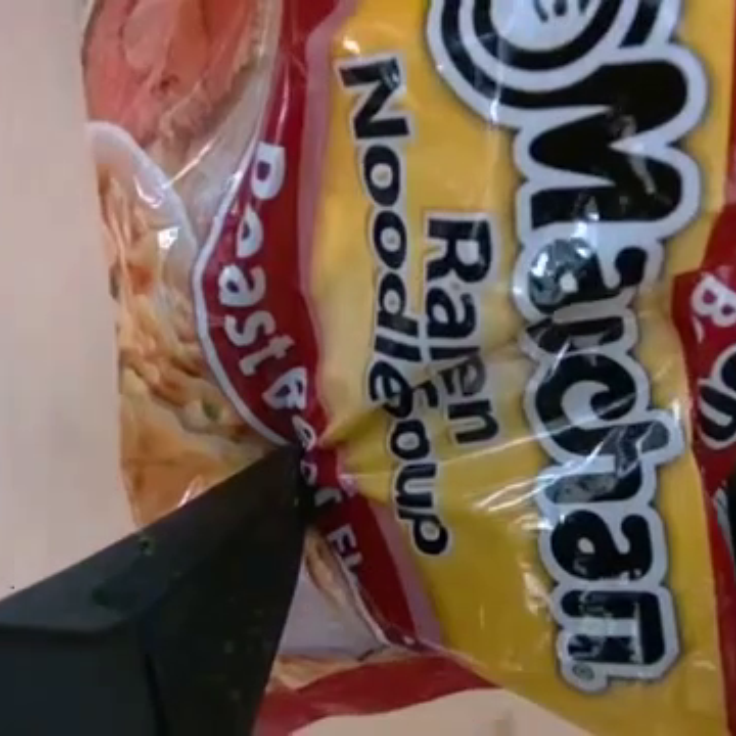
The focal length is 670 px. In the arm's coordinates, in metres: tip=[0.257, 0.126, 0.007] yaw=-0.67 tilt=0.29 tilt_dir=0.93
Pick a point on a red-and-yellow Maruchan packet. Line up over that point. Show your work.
Red-and-yellow Maruchan packet: at (501, 307)
Going straight down, the gripper lands at: (502, 478)
Gap right in the picture ≈ -0.003 m
Gap up in the picture ≈ 0.027 m
Picture right, in the arm's axes = (cos(yaw), sin(yaw)) = (cos(-0.67), sin(-0.67)) = (0.784, -0.621)
Picture up, in the arm's axes = (-sin(yaw), cos(yaw)) = (0.621, 0.784)
Move = gap right × picture right + gap up × picture up = -0.003 × (0.784, -0.621) + 0.027 × (0.621, 0.784) = (0.014, 0.023) m
New position = tip + move = (0.257, 0.126) + (0.014, 0.023) = (0.271, 0.149) m
Distance to move = √(0.014² + 0.023²) = 0.027 m
Lined up before the move (within 0.02 m)? 0.027 ≥ 0.02, so no
